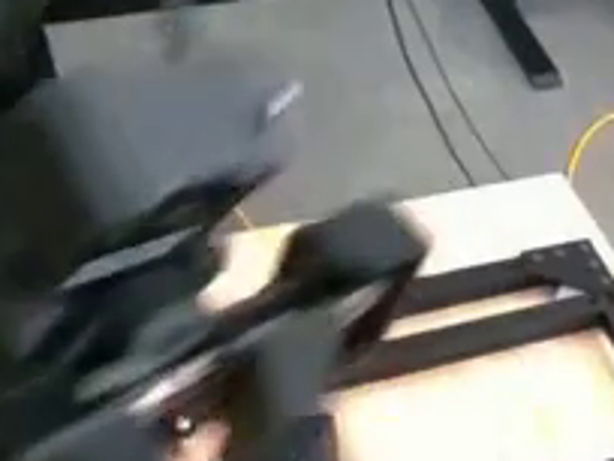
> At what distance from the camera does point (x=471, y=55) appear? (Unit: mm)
2636
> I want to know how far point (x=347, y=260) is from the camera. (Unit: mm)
287
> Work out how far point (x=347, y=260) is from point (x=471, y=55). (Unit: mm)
2436
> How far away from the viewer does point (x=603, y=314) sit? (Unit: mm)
704
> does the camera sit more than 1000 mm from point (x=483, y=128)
yes
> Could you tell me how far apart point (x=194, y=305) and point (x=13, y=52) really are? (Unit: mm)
75
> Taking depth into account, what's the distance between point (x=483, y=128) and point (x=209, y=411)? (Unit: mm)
2202
